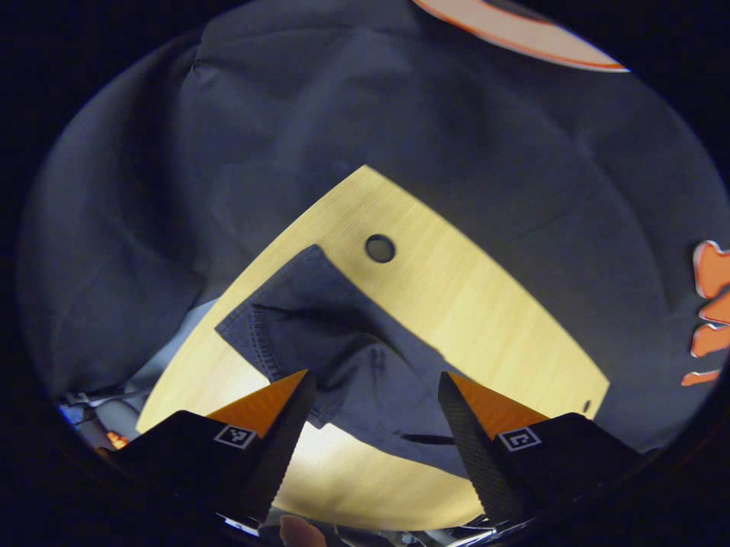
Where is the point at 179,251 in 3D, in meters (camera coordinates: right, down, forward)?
(-0.549, -0.078, 0.565)

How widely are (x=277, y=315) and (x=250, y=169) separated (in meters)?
0.36

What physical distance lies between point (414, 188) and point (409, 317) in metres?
0.25

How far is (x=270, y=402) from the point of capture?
10.2cm

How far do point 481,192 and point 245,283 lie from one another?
380 mm

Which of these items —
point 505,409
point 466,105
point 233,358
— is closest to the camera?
point 505,409

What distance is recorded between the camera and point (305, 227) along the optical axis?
35.4 cm

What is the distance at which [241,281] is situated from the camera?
310mm

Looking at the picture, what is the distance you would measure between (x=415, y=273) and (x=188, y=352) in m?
0.37

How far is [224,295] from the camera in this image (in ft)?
0.98

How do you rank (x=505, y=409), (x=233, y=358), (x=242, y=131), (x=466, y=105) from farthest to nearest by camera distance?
(x=242, y=131) > (x=233, y=358) > (x=466, y=105) > (x=505, y=409)

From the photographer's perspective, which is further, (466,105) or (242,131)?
(242,131)

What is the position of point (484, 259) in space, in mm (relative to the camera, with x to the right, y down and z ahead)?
(222, -31, 415)

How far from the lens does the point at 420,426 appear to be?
0.940 ft

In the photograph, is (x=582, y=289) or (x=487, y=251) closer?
(x=582, y=289)

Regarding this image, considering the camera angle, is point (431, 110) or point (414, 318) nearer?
point (431, 110)

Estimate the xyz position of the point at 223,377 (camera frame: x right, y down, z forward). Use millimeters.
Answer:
(-194, 157, 262)

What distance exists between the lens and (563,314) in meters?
0.38

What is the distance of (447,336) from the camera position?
35.1cm

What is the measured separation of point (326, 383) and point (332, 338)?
0.07 metres

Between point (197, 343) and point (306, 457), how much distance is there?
0.24 meters

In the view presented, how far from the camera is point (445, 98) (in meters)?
0.21

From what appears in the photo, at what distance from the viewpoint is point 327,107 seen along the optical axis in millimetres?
293
